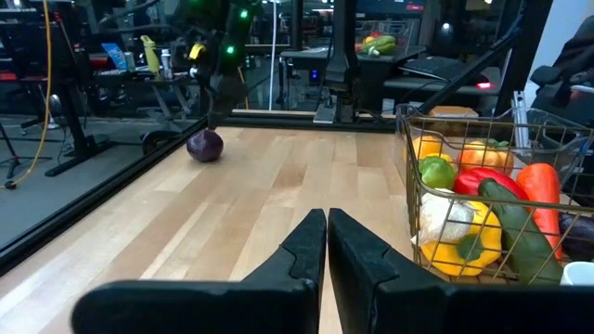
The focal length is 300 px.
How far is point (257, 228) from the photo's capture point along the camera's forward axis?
14.70 inches

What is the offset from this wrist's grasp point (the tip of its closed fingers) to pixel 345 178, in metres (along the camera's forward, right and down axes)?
(0.397, 0.067, -0.005)

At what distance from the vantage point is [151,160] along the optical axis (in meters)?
0.562

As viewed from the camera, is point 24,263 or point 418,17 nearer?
point 24,263

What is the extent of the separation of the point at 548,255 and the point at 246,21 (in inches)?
19.10

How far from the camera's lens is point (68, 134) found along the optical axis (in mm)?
2557

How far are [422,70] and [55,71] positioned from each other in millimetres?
2011

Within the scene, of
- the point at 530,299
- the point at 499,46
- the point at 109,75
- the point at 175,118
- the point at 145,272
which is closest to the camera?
the point at 530,299

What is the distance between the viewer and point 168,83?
1.904 m

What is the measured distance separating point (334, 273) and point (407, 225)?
0.319 meters

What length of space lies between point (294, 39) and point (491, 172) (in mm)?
936

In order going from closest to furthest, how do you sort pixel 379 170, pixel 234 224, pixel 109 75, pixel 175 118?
pixel 234 224, pixel 379 170, pixel 109 75, pixel 175 118

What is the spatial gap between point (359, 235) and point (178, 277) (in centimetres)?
27.1

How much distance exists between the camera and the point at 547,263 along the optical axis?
0.855 ft

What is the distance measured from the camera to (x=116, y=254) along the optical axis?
0.331 meters

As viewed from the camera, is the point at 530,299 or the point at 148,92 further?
the point at 148,92

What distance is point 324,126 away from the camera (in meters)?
0.734

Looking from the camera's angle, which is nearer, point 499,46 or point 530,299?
point 530,299

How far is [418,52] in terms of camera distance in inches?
47.46

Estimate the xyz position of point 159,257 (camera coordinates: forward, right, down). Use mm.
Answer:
(325, -153, 95)

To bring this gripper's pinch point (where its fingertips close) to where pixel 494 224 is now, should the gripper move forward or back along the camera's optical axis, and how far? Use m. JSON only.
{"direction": "forward", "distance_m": 0.160}

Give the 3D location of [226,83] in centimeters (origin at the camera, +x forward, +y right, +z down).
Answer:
(48.6, -11.8, -14.1)

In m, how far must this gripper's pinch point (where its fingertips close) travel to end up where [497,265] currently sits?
0.267

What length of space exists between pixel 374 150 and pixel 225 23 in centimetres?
36.0

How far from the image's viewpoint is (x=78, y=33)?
1800mm

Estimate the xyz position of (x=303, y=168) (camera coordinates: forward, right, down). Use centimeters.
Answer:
(54.2, 0.6, -0.3)

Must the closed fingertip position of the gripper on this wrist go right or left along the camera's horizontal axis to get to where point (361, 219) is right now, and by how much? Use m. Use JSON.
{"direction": "right", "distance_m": 0.071}
